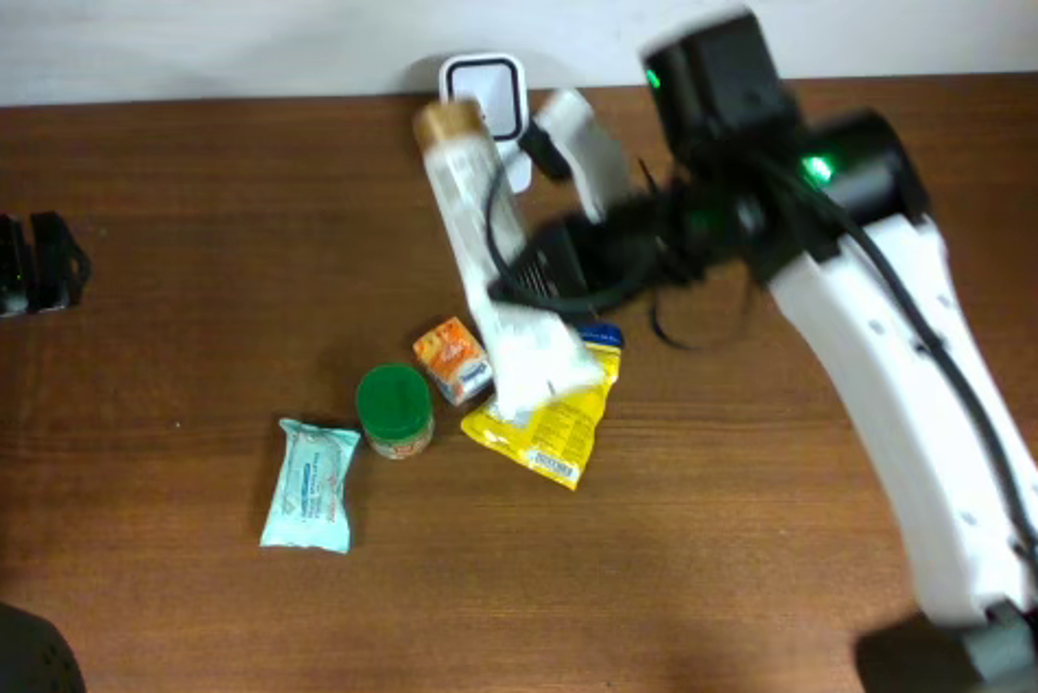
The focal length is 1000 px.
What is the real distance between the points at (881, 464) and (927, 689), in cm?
10.4
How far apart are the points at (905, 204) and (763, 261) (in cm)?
6.7
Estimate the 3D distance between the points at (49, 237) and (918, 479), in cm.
57.1
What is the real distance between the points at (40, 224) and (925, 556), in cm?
59.1
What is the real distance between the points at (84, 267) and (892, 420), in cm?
57.9
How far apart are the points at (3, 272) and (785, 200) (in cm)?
50.7
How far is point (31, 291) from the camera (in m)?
0.673
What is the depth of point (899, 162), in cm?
45.6
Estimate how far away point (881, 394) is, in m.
0.445
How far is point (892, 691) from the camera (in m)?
0.493
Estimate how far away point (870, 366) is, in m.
0.444
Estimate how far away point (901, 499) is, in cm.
46.2
